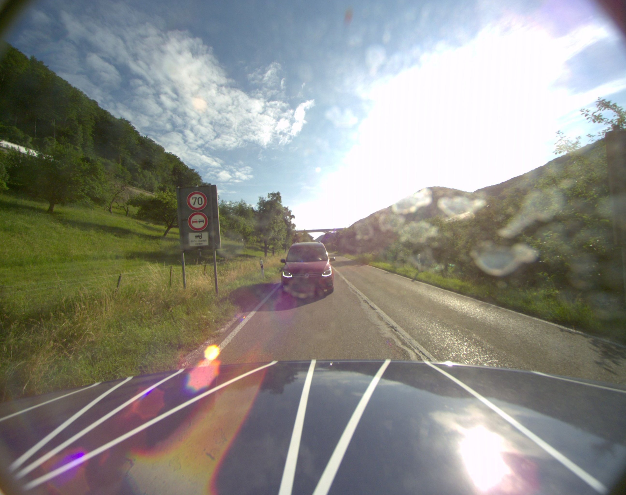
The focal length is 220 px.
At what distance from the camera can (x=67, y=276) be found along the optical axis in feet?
35.4

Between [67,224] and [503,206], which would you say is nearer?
[503,206]

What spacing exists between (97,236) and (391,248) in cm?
2987

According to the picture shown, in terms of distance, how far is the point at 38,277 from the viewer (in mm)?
9908

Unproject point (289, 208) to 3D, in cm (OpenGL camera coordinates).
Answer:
(-520, 866, -4607)

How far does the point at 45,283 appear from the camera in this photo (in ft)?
30.2

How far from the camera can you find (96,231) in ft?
67.9

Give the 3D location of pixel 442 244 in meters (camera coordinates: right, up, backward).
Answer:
(9.43, 0.43, -16.20)

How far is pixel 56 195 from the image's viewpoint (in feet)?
77.2

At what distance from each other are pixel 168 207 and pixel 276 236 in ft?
43.9

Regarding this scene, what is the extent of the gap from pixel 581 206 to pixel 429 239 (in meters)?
9.44

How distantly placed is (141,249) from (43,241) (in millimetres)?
5769

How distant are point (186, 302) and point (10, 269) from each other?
11344 millimetres

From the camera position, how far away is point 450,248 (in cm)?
1519

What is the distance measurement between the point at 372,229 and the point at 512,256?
18434 millimetres

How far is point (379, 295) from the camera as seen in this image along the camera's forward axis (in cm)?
740

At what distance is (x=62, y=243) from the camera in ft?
49.7

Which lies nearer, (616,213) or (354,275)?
(616,213)

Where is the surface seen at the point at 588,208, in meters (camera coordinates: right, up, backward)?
(6.99, 1.05, -5.61)

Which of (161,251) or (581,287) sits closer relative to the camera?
(581,287)

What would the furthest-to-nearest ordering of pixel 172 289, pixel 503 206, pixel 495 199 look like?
pixel 495 199, pixel 503 206, pixel 172 289

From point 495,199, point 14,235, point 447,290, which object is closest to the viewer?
point 447,290

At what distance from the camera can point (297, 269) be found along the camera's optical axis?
7.24m
